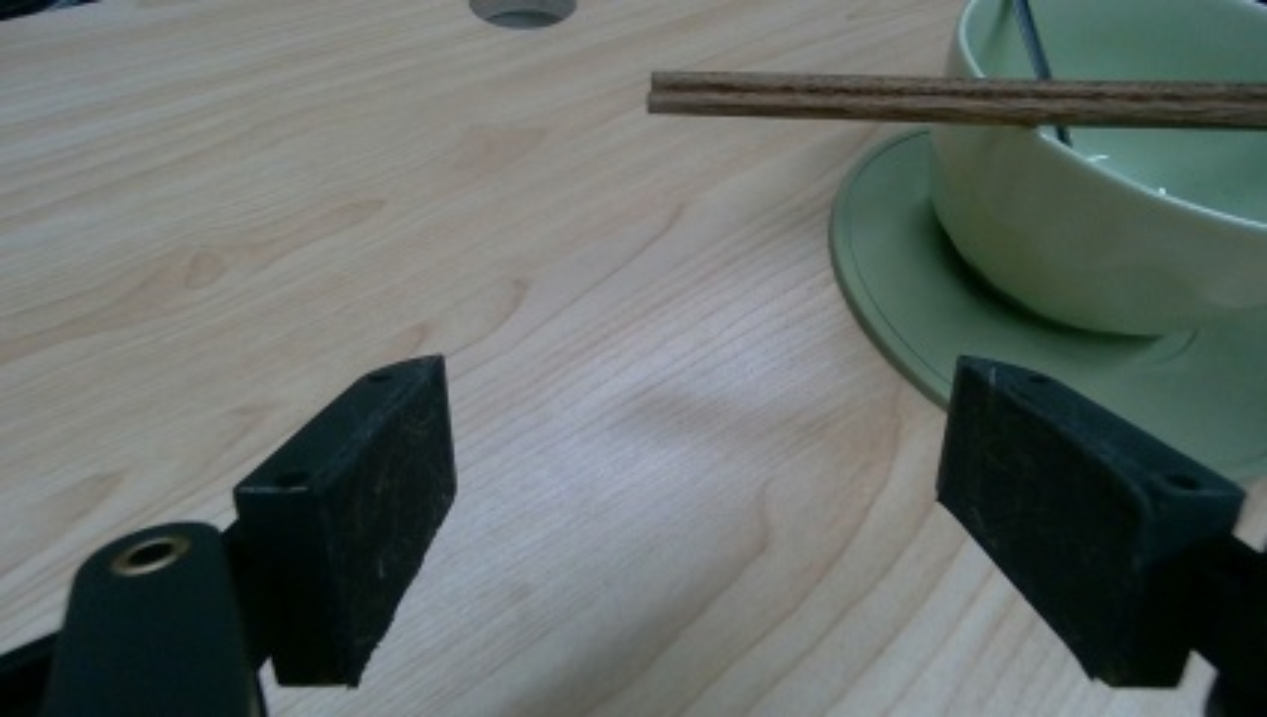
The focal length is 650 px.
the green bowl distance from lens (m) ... 0.148
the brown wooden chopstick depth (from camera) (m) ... 0.156
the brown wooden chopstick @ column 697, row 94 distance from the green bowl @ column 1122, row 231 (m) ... 0.104
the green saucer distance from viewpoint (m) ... 0.209
